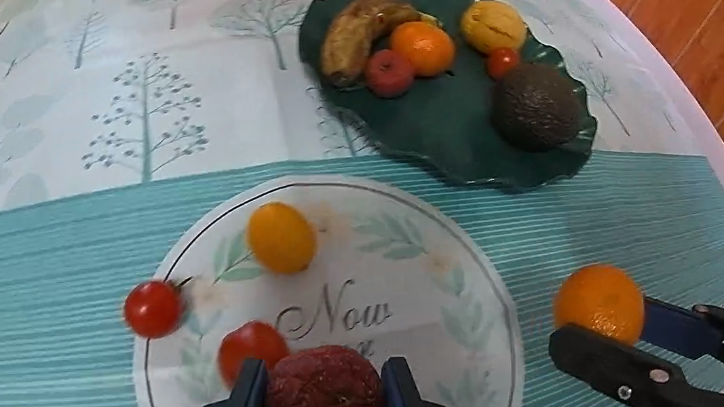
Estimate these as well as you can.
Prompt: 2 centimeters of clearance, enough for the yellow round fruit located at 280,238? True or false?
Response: false

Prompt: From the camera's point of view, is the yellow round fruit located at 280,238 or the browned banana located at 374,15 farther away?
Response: The browned banana, I'd say.

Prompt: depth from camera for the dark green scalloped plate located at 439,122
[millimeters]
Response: It's roughly 266 millimeters from the lens.

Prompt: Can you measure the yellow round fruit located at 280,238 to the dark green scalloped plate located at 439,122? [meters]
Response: Approximately 0.149 meters.

